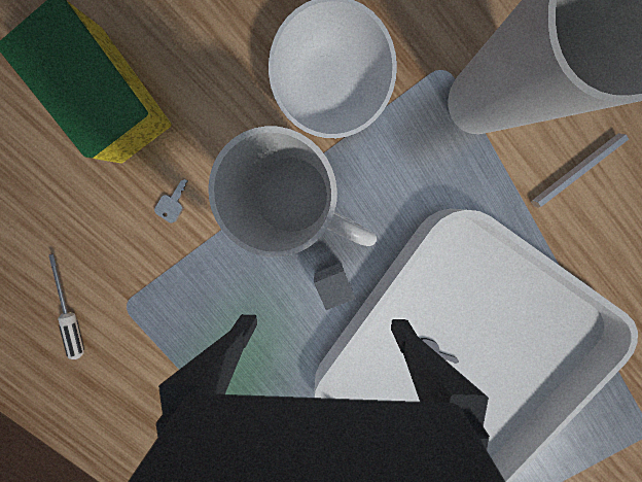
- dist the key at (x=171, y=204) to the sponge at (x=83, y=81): 9.4 centimetres
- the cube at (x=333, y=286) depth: 20.6 centimetres
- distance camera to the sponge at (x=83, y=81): 17.3 centimetres
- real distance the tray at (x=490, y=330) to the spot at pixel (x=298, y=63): 28.8 centimetres
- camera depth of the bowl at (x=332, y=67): 19.9 centimetres
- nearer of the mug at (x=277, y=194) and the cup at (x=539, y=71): the cup
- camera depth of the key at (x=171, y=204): 21.8 centimetres
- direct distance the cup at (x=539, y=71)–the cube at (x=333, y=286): 17.2 centimetres
